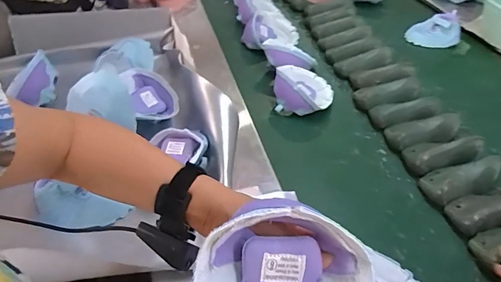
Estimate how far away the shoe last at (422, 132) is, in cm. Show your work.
Endpoints: (386, 140), (460, 124)
True size ≈ 16.2 cm
Size in the image = √((460 - 386)² + (140 - 124)²) = 76 px
Focal length ≈ 380 px
Distance from the camera = focal length · true size / size in the image = 380 · 16.2 / 76 = 81.0 cm
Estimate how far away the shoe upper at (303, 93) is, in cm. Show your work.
Endpoints: (273, 92), (333, 92)
True size ≈ 14.4 cm
Size in the image = 333 - 273 = 60 px
Distance from the camera = focal length · true size / size in the image = 380 · 14.4 / 60 = 91.2 cm
